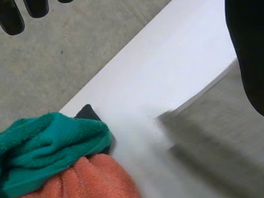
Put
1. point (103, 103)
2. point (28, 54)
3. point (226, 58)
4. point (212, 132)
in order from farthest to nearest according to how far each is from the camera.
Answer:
point (28, 54), point (103, 103), point (226, 58), point (212, 132)

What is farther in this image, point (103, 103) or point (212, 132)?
point (103, 103)

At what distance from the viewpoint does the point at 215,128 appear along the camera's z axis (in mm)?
268

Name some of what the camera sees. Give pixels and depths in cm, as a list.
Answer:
- teal cloth (2,163): 28.6 cm

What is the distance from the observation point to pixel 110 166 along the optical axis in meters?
0.29

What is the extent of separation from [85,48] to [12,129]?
0.38 m

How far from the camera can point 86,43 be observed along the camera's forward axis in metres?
0.63

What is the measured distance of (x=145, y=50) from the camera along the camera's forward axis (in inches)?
21.42

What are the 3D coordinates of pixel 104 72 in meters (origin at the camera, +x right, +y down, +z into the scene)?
(-0.068, -0.066, 0.628)

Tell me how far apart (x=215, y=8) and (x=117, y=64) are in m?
0.24

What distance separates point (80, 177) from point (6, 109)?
41.4cm

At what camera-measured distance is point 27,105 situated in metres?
0.62

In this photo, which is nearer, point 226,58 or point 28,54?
point 226,58

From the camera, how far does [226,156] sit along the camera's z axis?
0.24 meters

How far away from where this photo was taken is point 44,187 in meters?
0.28

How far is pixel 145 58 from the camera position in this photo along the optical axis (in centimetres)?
50.8

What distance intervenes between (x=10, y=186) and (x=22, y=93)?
0.38m

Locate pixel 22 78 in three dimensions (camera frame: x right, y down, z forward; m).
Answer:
(-0.262, -0.049, 0.599)
